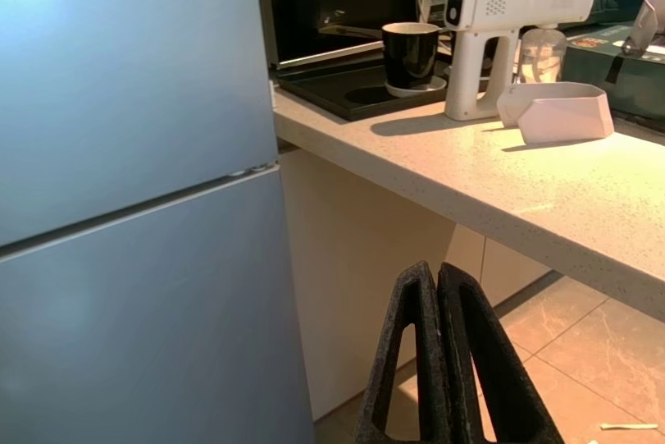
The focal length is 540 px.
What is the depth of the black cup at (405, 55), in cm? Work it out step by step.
Physical size: about 8.0 cm
Edge pixels: (384, 55), (434, 55)
Size in the image = 434 - 384 = 50 px
Depth = focal length * physical size / size in the image = 540 * 8.0 / 50 = 86.4 cm
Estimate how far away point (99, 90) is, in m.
0.605
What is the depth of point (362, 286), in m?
1.216
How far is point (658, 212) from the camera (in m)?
0.576
